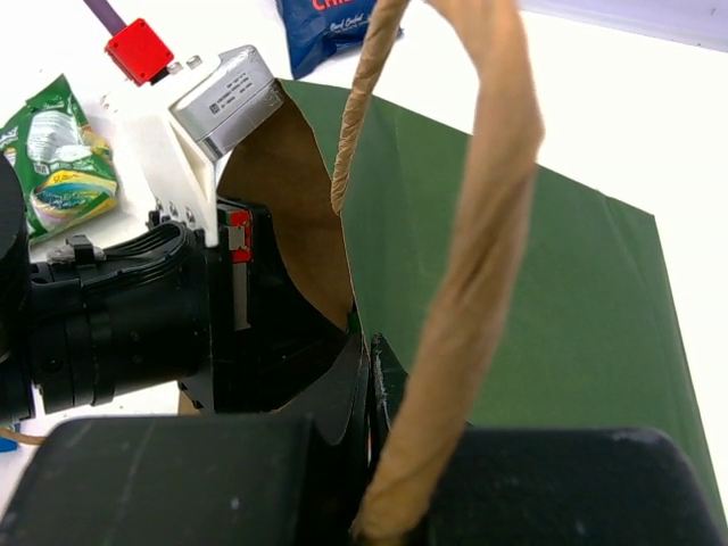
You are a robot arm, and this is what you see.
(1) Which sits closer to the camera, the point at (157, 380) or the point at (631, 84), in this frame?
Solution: The point at (157, 380).
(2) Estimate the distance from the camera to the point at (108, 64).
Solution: 49.7 cm.
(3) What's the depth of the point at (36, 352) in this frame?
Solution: 14.5 cm.
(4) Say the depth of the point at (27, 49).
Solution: 51.4 cm.
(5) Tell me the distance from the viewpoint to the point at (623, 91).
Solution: 43.3 cm.
